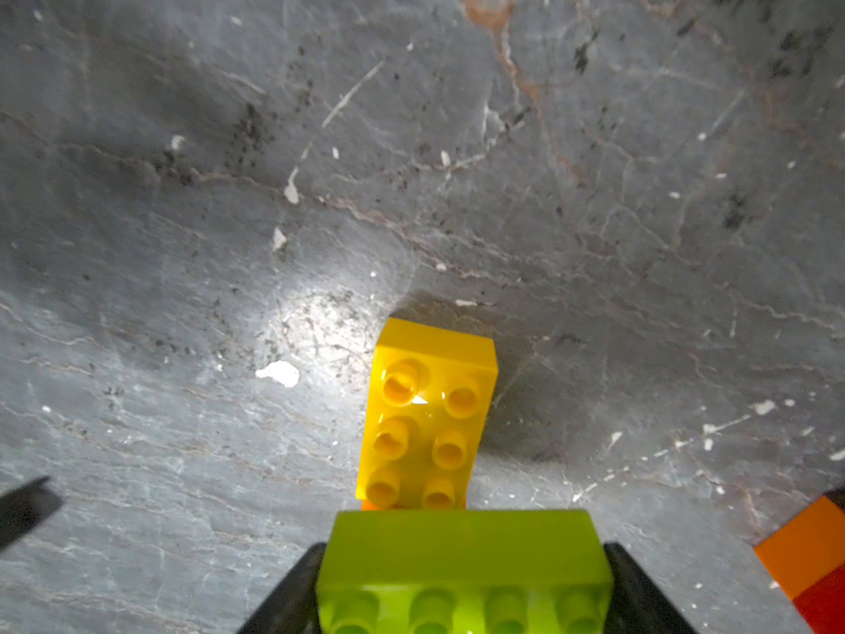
**If you slide a sheet of paper up over the printed photo from its bottom edge, which of the orange brick located at x=822, y=537 or the yellow brick located at x=434, y=369 gets hidden first?**
the orange brick

**From the camera's view, is it false that the orange brick located at x=822, y=537 is to the right of the gripper?**
no

**If I push the orange brick located at x=822, y=537 from its left side, will it move toward the centre or away from the centre of the photo?**
away from the centre

